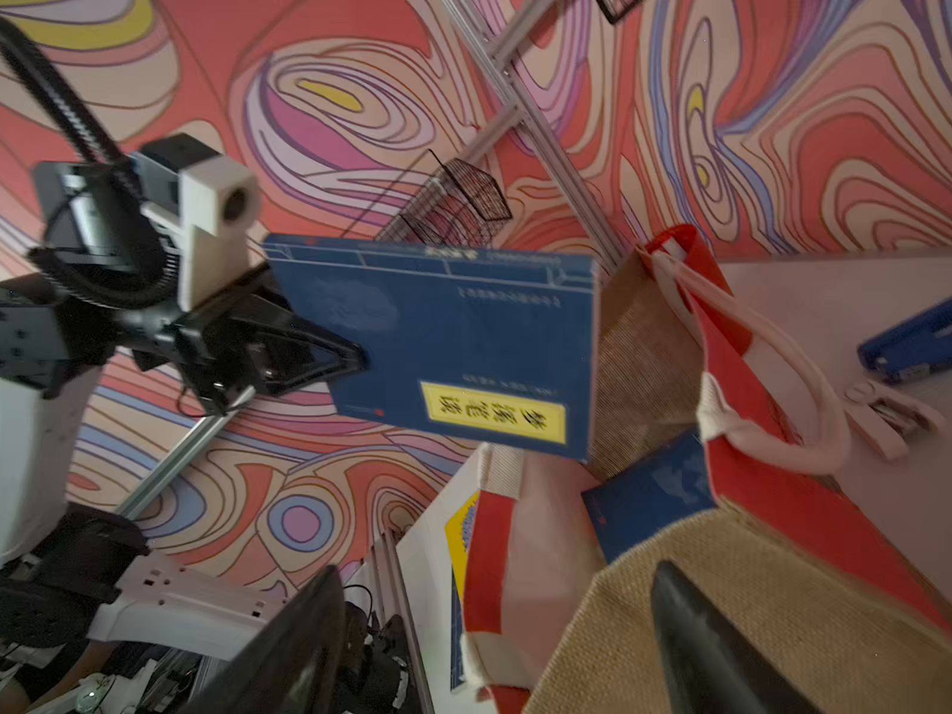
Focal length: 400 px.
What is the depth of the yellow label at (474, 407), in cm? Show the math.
Real span ≈ 9.2 cm
Edges: (425, 399), (565, 424)
Span in the image = √((565 − 425)² + (424 − 399)²) = 142 px
Depth = focal length × real span / span in the image = 400 × 9.2 / 142 = 25.9 cm
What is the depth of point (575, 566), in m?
0.33
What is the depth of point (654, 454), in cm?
39.5
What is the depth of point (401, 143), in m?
0.71
